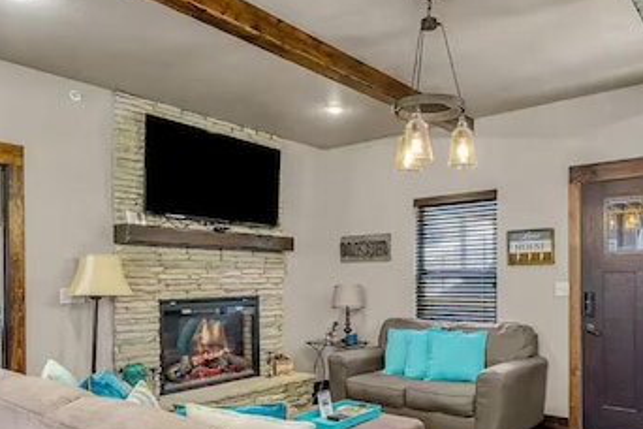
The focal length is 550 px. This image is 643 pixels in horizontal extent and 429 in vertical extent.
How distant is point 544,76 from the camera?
3.90 metres

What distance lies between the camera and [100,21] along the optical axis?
11.1ft

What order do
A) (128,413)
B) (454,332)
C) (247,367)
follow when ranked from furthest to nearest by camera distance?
1. (247,367)
2. (454,332)
3. (128,413)

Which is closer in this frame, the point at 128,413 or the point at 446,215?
the point at 128,413

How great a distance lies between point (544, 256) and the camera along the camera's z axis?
432 cm

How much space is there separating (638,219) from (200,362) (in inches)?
150

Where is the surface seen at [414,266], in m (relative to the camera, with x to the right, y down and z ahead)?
(0.91, 0.51, 5.21)

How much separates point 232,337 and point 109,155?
75.4 inches

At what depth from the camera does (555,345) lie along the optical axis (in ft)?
13.7

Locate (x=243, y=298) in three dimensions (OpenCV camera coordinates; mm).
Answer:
(-720, 823, 5341)

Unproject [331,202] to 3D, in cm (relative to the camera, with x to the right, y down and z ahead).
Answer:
(14, -10, 599)

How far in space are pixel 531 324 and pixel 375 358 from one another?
1.37 metres

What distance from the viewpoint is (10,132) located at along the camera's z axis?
402 centimetres

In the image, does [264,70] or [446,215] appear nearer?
[264,70]

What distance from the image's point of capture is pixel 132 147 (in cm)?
465

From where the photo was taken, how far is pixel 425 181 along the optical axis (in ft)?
17.1

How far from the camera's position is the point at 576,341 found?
13.3ft

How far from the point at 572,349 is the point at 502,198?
1390 millimetres

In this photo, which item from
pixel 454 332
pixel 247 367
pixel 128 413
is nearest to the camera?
pixel 128 413

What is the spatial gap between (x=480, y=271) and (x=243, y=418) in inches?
136

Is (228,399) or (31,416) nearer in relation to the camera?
(31,416)

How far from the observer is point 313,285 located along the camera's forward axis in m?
5.88

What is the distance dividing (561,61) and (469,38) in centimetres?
75
